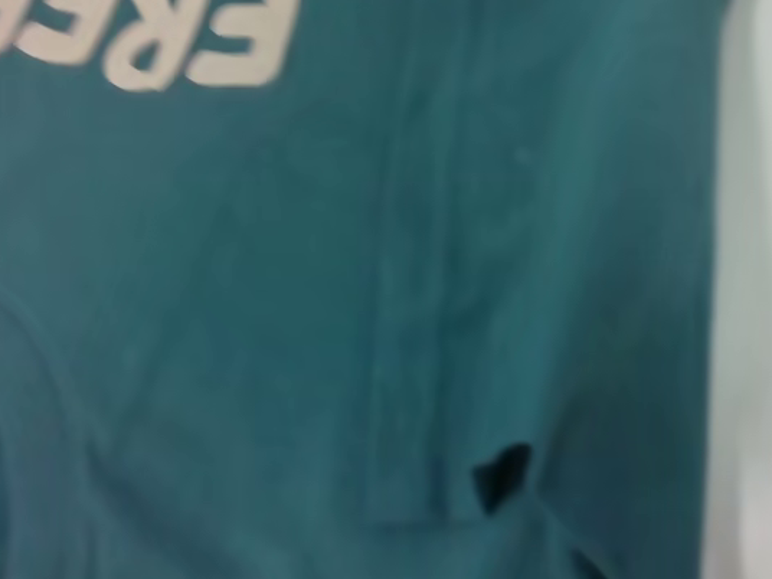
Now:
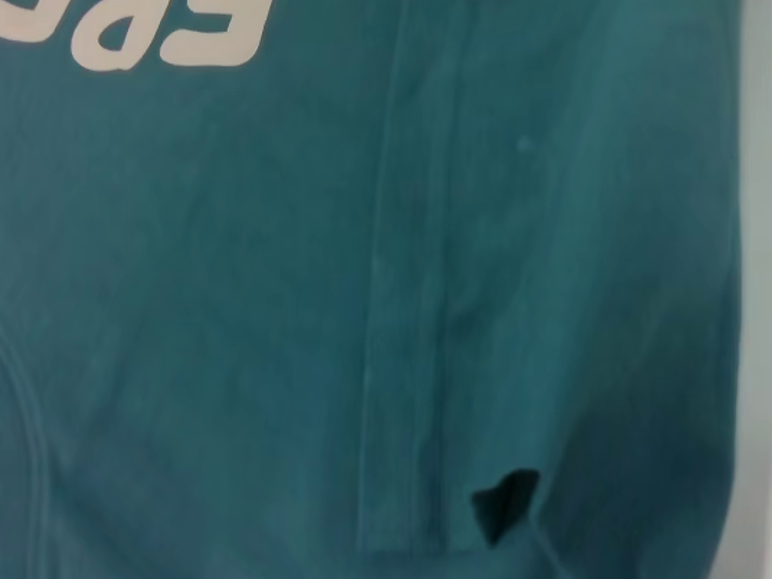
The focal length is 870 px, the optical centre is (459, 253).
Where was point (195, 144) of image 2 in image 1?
[220, 158]
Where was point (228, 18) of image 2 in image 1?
[250, 40]
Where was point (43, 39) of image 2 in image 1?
[79, 61]
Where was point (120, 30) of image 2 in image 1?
[150, 53]
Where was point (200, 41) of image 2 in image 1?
[225, 61]
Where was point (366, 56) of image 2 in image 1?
[378, 75]
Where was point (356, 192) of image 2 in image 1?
[369, 201]
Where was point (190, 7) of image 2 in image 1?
[215, 31]
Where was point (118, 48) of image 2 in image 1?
[149, 69]
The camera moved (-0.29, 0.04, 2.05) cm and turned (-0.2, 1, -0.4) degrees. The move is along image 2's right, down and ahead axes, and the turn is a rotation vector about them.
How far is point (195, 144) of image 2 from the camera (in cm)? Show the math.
Same point in image 1: (220, 158)
Lens distortion: small
With the camera's turn undone = (220, 158) rotated by (0.2, -1, 0.4) degrees = (204, 153)
Shift in x = 204 - 195 = 9 px, too small to triangulate
Depth by eye ≈ 27.1 cm
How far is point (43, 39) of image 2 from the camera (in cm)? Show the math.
Same point in image 1: (79, 61)
Lens distortion: small
With the camera's turn undone = (79, 61) rotated by (0.2, -1, 0.4) degrees = (62, 54)
Shift in x = 62 - 43 = 19 px
Pixels from centre = 62 - 459 = -397 px
Depth = (focal length * move right - pixels from centre * move ahead) / shift = (870 * (-0.29) - (-397) * 2.05) / 19 = (-252.3 - (-813.85)) / 19 = 561.55 / 19 = 29.6 cm
